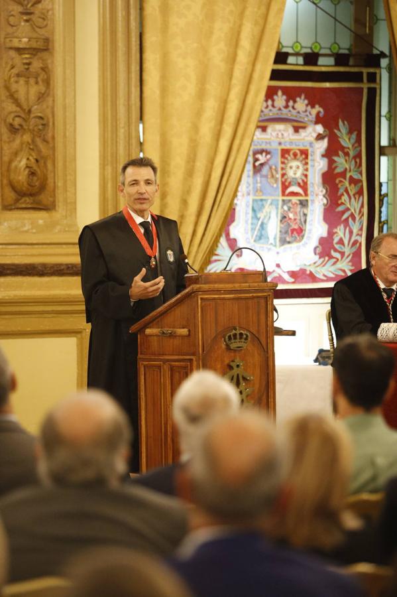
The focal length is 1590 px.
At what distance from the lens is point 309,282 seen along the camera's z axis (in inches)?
506

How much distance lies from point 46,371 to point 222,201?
1.76 m

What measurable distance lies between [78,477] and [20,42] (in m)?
7.63

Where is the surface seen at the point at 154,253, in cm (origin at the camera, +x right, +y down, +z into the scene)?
(-23, -24, 836)

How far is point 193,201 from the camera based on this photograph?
429 inches

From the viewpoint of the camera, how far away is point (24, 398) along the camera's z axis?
34.0 ft

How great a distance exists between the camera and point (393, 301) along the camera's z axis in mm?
9798

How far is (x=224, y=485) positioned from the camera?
2517 millimetres

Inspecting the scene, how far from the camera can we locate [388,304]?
9749 millimetres

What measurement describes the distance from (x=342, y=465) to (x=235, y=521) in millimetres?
612

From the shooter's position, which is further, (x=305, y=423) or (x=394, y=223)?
(x=394, y=223)

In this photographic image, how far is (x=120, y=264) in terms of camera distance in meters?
8.30

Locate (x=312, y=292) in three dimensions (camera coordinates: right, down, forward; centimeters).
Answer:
(92, -5, 1282)

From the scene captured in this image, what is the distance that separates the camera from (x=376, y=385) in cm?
461

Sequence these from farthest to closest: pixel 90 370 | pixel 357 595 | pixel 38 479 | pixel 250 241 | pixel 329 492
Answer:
pixel 250 241, pixel 90 370, pixel 38 479, pixel 329 492, pixel 357 595

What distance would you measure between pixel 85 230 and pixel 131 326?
2.32 ft

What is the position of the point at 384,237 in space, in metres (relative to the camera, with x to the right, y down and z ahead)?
(1.10, -0.36, 9.45)

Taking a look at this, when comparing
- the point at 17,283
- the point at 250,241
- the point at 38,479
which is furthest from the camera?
the point at 250,241

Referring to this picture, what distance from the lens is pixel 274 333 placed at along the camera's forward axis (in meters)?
8.22

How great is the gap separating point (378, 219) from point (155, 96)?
305 centimetres

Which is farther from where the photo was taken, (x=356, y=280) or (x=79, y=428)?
(x=356, y=280)

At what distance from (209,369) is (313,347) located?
18.4 ft

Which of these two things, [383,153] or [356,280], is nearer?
[356,280]
